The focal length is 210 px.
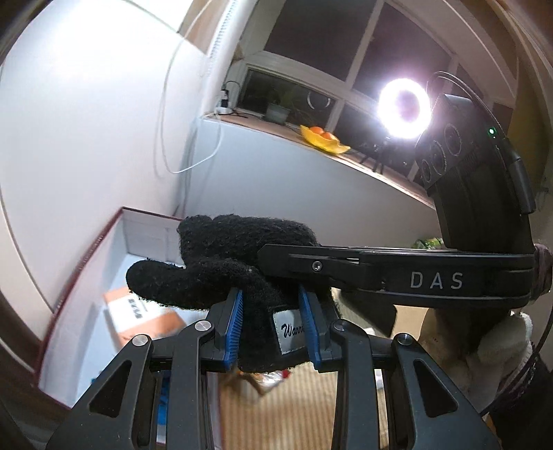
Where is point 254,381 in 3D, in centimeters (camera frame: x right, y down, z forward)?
(-2.6, 20.5, 23.5)

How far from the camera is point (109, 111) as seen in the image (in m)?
0.168

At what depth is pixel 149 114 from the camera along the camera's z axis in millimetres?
279

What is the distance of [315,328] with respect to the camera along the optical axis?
0.080m

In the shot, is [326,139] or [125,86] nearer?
[125,86]

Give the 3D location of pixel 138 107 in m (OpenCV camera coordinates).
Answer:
(-0.203, -0.186, 0.233)

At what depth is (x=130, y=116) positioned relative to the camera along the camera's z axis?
0.223 metres

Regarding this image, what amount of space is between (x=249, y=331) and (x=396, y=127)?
0.963 meters

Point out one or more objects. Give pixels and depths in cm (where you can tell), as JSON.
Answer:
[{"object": "ring light", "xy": [404, 103]}, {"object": "black knitted glove", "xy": [221, 262]}, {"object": "yellow fruit dish", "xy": [321, 140], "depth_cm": 69.3}, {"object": "open red-edged box", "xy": [114, 249], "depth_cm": 27.3}]

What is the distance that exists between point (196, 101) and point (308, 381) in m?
0.708

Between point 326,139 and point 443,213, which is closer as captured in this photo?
point 443,213

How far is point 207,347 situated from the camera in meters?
0.071

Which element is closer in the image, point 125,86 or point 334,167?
point 125,86

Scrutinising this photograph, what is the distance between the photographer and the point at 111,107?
167 millimetres

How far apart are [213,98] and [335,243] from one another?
78.0 centimetres

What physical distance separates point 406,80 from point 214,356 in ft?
3.456

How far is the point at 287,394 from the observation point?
0.752 ft

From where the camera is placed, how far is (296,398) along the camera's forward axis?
226 millimetres
